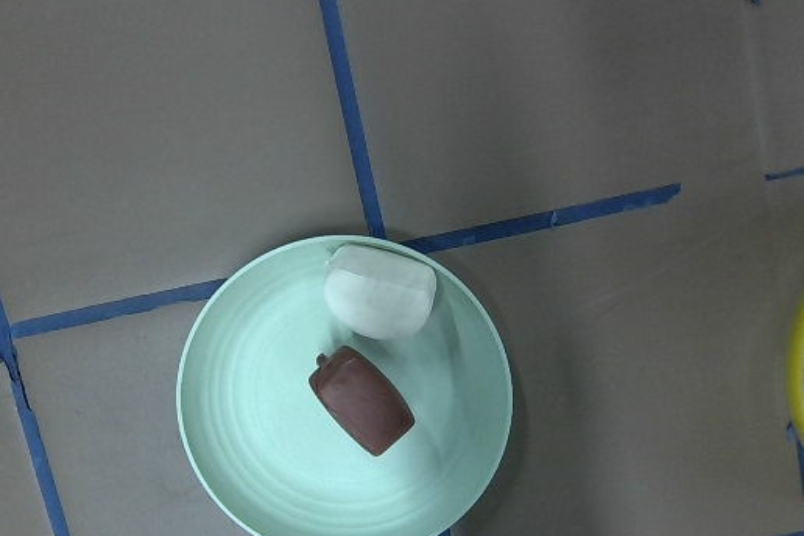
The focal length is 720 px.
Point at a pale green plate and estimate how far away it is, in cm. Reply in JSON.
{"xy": [271, 458], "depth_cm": 45.6}
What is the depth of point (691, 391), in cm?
46.0
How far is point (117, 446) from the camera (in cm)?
45.9
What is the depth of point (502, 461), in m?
0.47
